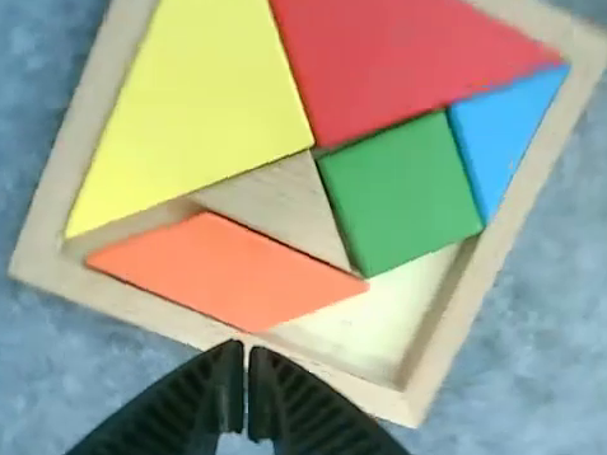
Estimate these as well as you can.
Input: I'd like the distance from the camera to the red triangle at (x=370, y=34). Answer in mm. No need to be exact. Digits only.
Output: 145
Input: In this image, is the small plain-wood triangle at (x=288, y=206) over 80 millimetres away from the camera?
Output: yes
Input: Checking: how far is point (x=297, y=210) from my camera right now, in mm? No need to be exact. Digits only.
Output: 151
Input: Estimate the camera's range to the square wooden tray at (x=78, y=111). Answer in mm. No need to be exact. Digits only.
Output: 142
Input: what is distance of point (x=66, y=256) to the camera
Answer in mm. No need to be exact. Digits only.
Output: 146
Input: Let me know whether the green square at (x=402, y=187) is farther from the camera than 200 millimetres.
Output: no
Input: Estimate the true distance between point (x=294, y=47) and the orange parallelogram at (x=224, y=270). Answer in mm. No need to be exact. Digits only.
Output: 59
